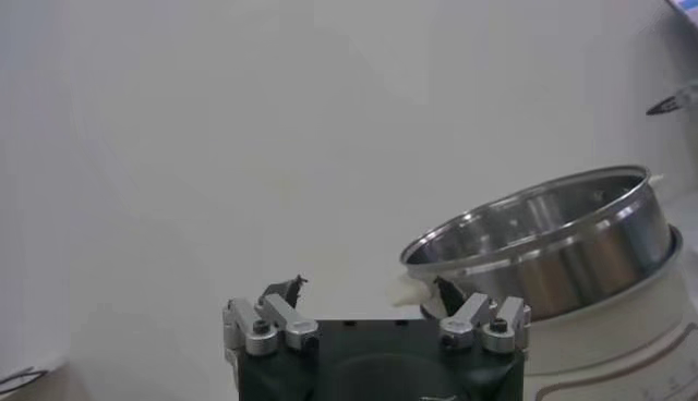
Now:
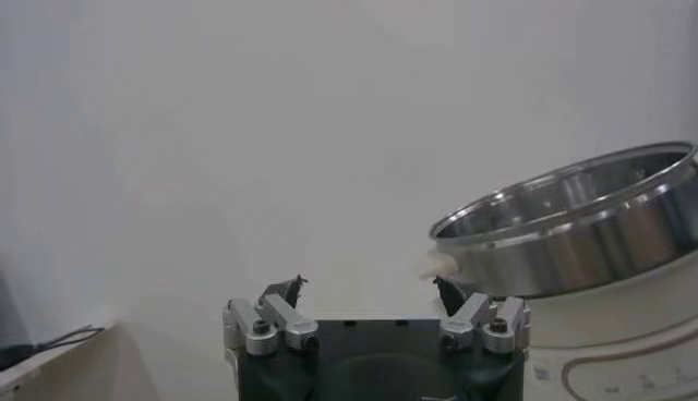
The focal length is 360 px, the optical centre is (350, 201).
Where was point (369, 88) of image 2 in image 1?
[336, 109]
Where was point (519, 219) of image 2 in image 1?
[487, 238]
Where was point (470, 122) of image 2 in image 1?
[437, 143]
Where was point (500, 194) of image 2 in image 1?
[468, 215]
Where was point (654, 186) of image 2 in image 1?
[616, 212]
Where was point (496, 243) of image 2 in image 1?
[468, 270]
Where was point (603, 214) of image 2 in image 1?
[570, 239]
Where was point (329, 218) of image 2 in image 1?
[298, 241]
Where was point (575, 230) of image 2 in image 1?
[544, 256]
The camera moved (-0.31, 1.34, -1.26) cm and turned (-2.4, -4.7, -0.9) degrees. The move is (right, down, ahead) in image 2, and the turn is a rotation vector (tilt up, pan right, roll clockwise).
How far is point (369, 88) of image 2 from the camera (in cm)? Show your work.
Match in image 1: (336, 109)
Lens distortion: small
Corrected for the turn = (336, 109) rotated by (2.4, 4.7, 0.9) degrees = (367, 93)
Disparity in y = 93 − 88 = 5 px, too small to triangulate
Estimated depth ≈ 69.5 cm
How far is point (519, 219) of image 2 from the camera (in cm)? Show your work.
Match in image 1: (487, 238)
Lens distortion: small
Corrected for the turn = (487, 238) rotated by (2.4, 4.7, 0.9) degrees = (521, 226)
Disparity in y = 226 − 219 = 7 px, too small to triangulate
Estimated depth ≈ 55.2 cm
